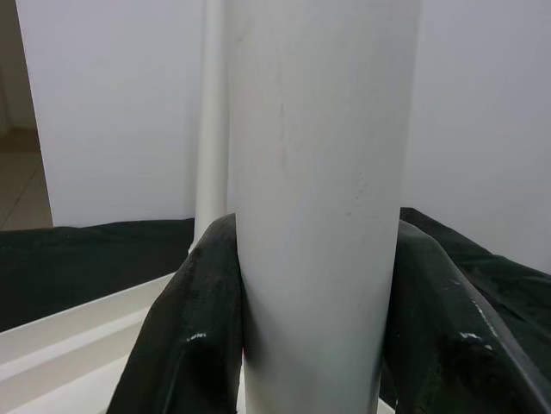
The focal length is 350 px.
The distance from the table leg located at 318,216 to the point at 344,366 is 0.031m.
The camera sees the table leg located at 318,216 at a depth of 0.059m.
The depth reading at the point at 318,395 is 0.068m.
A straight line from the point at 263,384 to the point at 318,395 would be 0.012m long.
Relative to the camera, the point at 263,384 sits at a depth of 0.072m.
